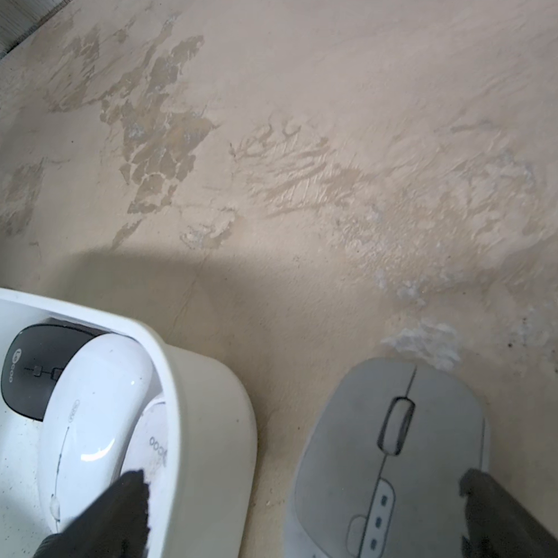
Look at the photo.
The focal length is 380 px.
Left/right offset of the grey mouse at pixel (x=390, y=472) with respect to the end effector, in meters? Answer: Right: 0.027m.
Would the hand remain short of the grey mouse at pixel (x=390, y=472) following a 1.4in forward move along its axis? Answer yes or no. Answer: No.
